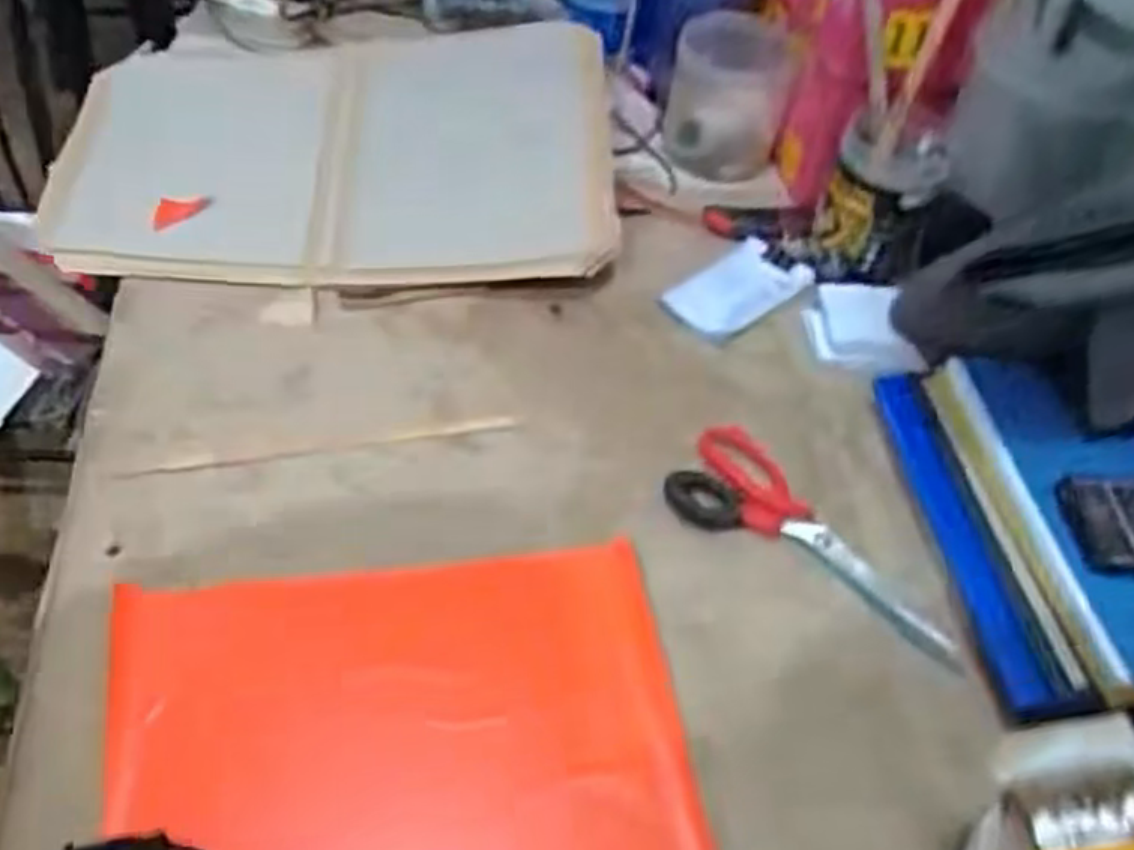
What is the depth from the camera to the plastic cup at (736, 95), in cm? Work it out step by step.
Edge pixels: (744, 12), (712, 180)
Actual span across the line of sight ≈ 16.7 cm
Apparent span = √((744 - 712)² + (180 - 12)²) = 171 px
Focal length ≈ 1020 px
Distance = focal length × actual span / apparent span = 1020 × 16.7 / 171 = 99.6 cm
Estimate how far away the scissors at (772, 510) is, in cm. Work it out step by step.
Edge pixels: (697, 442), (961, 671)
Actual span across the line of sight ≈ 24.5 cm
Apparent span = √((961 - 697)² + (671 - 442)²) = 349 px
Distance = focal length × actual span / apparent span = 1020 × 24.5 / 349 = 71.6 cm
